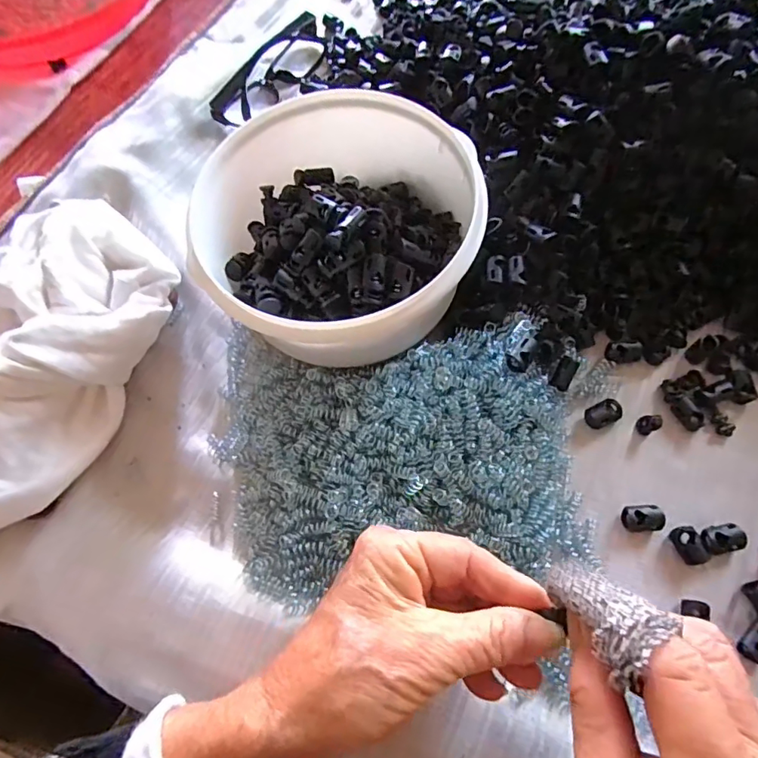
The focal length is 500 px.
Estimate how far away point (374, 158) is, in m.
0.270
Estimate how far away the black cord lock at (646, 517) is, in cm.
27.9
